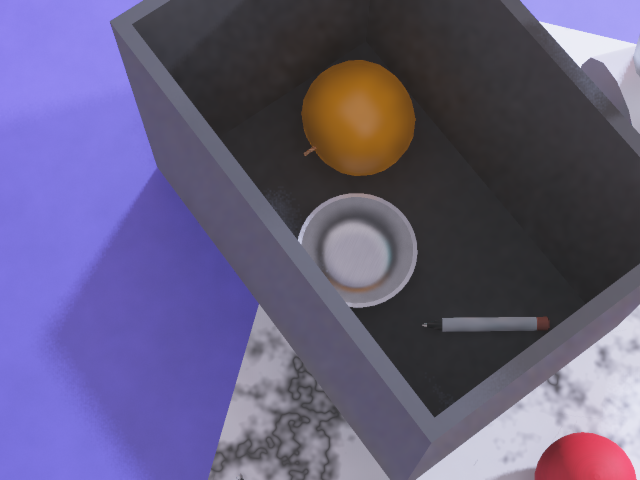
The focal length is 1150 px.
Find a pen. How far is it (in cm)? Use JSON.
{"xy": [490, 324], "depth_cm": 82.2}
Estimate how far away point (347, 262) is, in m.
0.84
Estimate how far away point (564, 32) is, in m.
0.91
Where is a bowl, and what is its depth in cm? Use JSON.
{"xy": [361, 247], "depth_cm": 84.5}
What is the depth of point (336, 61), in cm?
89.9
